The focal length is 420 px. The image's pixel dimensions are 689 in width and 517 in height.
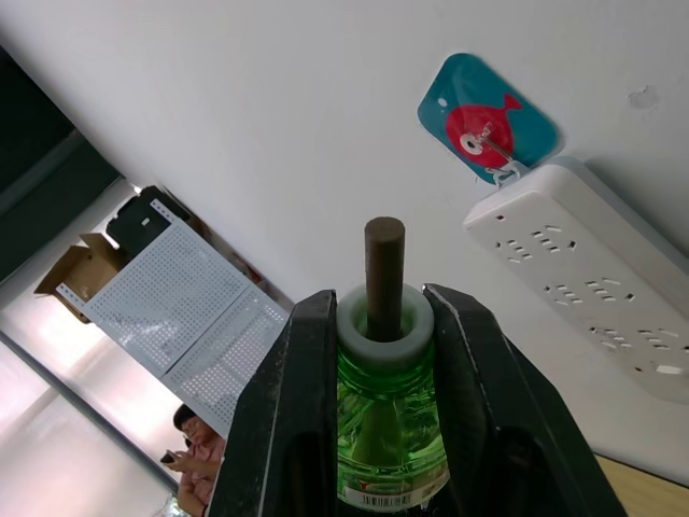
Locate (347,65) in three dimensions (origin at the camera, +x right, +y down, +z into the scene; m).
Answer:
(0.002, -0.132, 0.290)

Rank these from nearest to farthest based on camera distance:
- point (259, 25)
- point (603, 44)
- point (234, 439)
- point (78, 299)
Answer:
point (234, 439) → point (603, 44) → point (259, 25) → point (78, 299)

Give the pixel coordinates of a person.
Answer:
(192, 439)

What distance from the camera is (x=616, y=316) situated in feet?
0.783

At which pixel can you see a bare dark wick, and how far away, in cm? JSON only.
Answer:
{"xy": [384, 270], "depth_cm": 7.8}

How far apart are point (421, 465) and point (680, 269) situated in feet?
0.574

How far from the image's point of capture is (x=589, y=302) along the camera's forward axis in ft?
0.806

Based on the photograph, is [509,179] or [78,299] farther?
[78,299]

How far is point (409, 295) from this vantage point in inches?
3.55

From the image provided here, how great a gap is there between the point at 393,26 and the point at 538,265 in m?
0.163

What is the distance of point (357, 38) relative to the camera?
262 millimetres

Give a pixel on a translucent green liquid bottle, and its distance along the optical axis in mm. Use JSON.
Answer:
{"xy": [390, 432], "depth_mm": 92}

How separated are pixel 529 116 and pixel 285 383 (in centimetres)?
20.7

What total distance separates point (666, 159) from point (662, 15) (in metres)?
0.064

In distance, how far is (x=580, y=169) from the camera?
19.8 cm

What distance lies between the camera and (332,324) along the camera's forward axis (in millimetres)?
81

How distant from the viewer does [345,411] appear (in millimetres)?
92

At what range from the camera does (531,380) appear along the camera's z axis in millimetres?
65

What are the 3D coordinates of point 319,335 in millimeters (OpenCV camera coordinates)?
(-5, 14, 76)

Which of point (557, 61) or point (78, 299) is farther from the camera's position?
point (78, 299)
